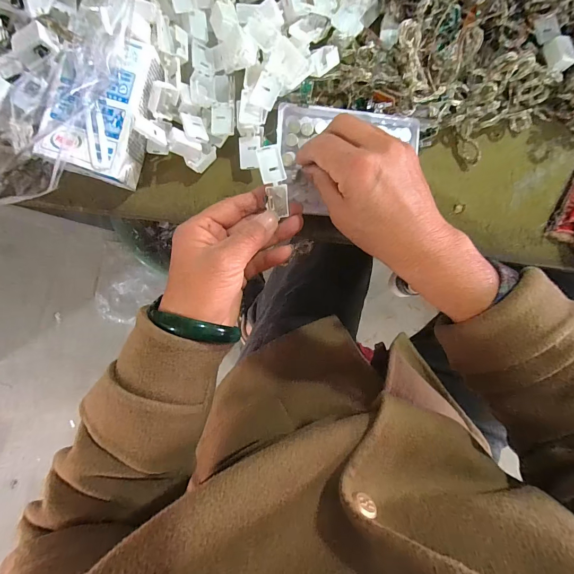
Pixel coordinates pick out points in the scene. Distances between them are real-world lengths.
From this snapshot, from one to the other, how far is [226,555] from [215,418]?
0.237 metres

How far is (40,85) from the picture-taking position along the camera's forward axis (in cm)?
23.1

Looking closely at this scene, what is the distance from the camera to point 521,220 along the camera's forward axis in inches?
12.80

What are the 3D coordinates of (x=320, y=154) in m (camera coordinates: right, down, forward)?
(0.024, -0.098, 0.239)

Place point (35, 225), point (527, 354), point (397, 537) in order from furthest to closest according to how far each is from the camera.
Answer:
point (35, 225) → point (527, 354) → point (397, 537)

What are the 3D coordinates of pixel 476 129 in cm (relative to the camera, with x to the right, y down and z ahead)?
(18.6, -15.4, 31.9)

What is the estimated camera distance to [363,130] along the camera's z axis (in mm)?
235

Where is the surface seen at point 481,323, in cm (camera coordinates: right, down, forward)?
(13.8, 2.6, 23.1)

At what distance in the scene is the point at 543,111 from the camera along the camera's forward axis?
31.7 centimetres

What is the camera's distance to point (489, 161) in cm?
32.2

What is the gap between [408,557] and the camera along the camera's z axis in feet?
0.455

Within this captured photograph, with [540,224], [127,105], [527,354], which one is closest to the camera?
[527,354]

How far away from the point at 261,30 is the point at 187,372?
0.903ft

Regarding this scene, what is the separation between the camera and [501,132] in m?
0.320

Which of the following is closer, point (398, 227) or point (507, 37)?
point (398, 227)

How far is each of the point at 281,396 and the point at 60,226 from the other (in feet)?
3.077

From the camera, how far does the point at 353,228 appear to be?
0.247m

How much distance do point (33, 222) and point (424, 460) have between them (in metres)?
1.096

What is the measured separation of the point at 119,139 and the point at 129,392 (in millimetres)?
190

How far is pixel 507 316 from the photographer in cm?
22.0

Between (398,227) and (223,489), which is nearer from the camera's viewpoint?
(223,489)

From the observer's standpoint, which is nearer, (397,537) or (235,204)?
(397,537)

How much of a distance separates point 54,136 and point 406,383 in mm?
392
